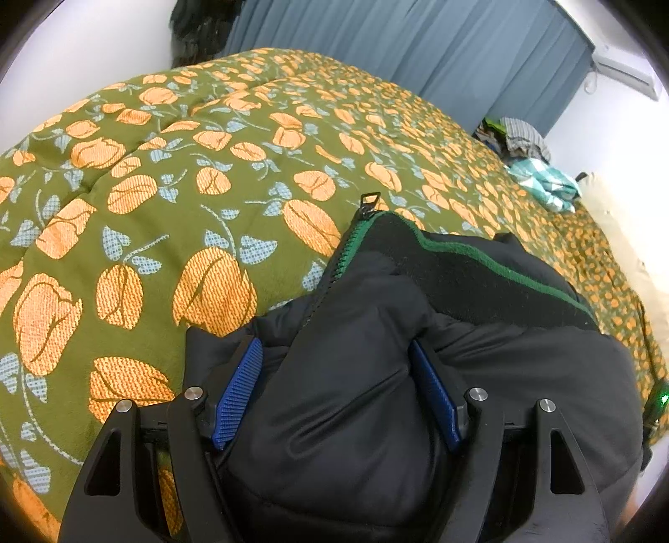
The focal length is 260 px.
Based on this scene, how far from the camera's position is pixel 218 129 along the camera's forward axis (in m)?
0.20

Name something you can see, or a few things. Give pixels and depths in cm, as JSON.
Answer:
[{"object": "black padded jacket", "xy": [481, 334], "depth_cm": 11.6}]

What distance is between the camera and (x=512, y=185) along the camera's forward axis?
2.848 feet

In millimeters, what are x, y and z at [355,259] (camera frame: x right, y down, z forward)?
(12, -9, 130)

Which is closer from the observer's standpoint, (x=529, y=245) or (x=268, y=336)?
(x=268, y=336)

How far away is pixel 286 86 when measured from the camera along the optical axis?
0.39m

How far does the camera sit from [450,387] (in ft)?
0.24

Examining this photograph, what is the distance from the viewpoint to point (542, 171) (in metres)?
1.06

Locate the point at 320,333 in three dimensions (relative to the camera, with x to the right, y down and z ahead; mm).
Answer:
(-4, 21, 96)

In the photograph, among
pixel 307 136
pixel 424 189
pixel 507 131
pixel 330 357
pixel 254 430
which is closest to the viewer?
pixel 254 430

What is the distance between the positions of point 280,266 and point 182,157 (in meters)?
0.12

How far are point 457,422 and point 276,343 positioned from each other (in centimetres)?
8.2

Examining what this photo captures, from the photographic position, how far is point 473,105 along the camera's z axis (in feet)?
5.11

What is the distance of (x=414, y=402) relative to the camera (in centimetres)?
8.7

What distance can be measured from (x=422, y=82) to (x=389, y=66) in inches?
12.42

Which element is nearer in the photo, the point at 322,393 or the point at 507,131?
the point at 322,393

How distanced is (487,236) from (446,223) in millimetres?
98

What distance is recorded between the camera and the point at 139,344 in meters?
0.08
